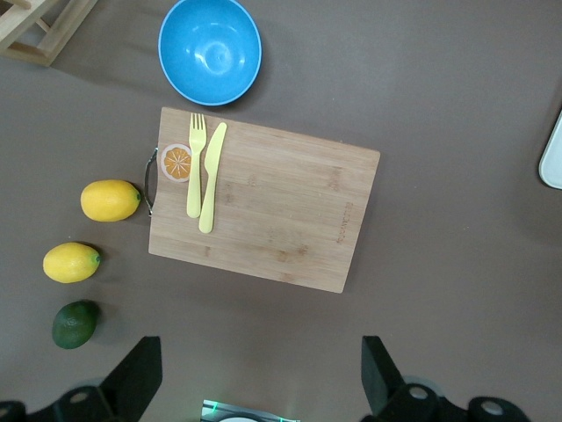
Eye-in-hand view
A grasp on the orange at (x=174, y=158) requires a jaw opening of about 5 centimetres.
